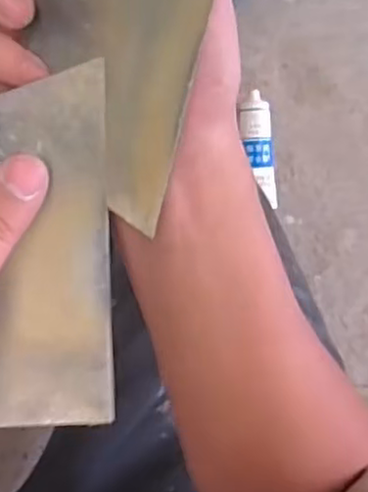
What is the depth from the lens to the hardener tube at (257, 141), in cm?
86.3
